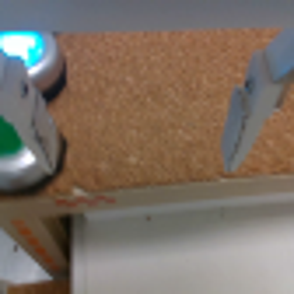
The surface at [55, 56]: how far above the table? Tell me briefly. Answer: It's 3.5 cm up.
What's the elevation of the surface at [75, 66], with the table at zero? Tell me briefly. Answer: It's 0.0 cm up.
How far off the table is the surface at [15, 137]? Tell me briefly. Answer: Its height is 4.5 cm.
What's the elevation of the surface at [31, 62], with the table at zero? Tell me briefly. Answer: It's 4.1 cm up.
